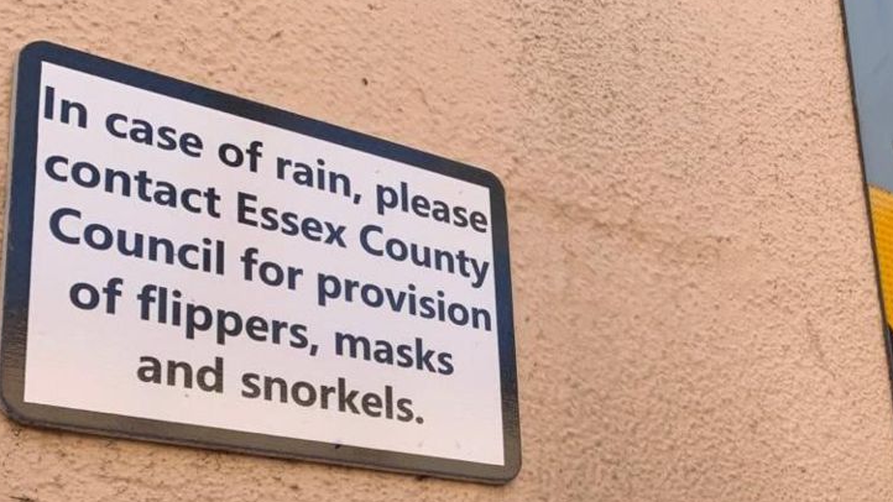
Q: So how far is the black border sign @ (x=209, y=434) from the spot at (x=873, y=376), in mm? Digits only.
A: 725
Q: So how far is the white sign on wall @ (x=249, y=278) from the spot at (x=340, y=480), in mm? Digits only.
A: 182
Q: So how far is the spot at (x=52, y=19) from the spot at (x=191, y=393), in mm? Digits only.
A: 330
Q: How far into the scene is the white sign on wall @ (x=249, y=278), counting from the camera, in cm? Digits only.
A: 160.0
